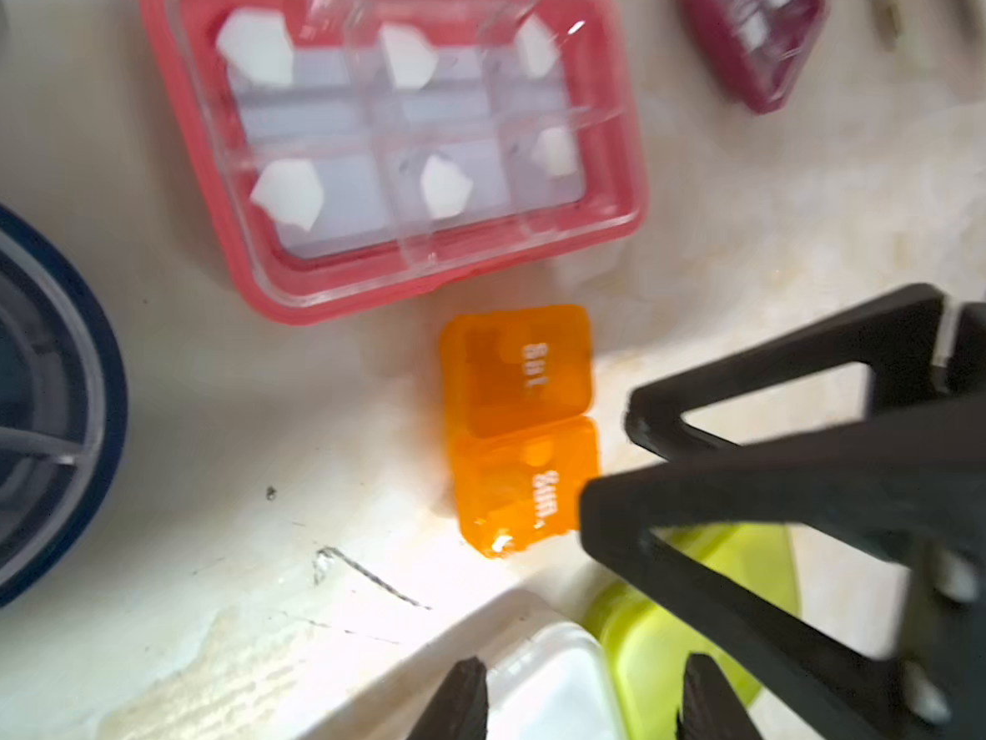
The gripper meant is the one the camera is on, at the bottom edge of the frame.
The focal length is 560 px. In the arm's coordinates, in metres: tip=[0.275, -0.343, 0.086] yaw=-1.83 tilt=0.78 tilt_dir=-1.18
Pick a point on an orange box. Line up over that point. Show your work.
Orange box: at (519, 359)
Going straight down, the gripper lands at: (411, 578)
Gap right in the image: about 0.021 m
Gap up in the image: about 0.055 m
Image right, in the arm's axes = (cos(yaw), sin(yaw)) = (cos(-1.83), sin(-1.83)) = (-0.256, -0.967)
Image up, in the arm's axes = (-sin(yaw), cos(yaw)) = (0.967, -0.256)
Move = gap right * image right + gap up * image up = 0.021 * (-0.256, -0.967) + 0.055 * (0.967, -0.256) = (0.048, -0.034) m
New position = tip + move = (0.275, -0.343) + (0.048, -0.034) = (0.323, -0.377) m
Distance to move = sqrt(0.048^2 + (-0.034)^2) = 0.059 m
Already lined up (within 0.02 m)? 0.059 >= 0.02, so no
